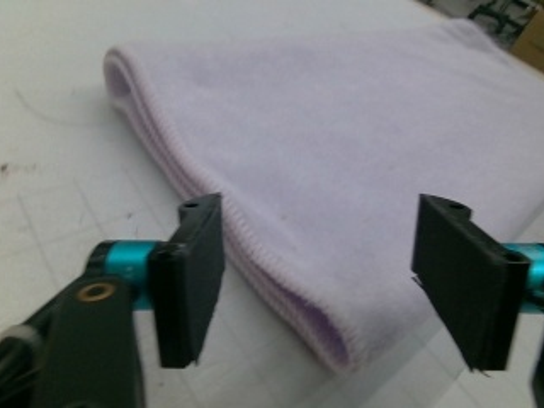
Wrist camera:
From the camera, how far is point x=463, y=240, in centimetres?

7.9 cm, roughly.

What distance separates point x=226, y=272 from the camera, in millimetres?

Approximately 127 mm.

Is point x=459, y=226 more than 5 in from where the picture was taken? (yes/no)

No

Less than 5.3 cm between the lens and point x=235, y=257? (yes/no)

No

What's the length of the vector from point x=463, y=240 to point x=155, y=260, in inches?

Approximately 2.5 in.

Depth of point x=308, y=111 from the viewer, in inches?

It's about 8.9 in away.

